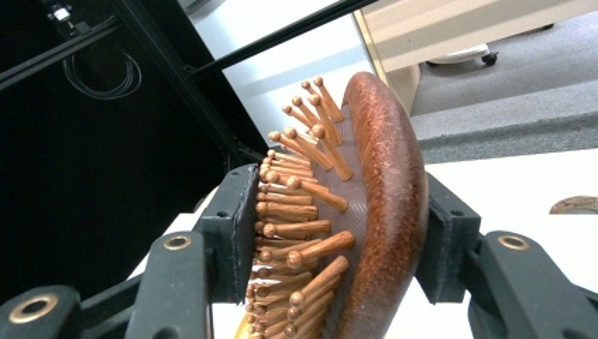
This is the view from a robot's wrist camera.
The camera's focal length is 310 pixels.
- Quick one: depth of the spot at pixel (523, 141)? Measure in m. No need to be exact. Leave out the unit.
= 1.1
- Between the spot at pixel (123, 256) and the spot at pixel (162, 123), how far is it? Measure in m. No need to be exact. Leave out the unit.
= 0.6
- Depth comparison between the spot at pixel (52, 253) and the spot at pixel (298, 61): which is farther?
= spot at pixel (298, 61)
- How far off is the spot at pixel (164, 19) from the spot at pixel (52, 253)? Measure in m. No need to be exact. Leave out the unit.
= 1.0
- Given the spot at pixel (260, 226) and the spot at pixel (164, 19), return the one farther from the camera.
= spot at pixel (164, 19)
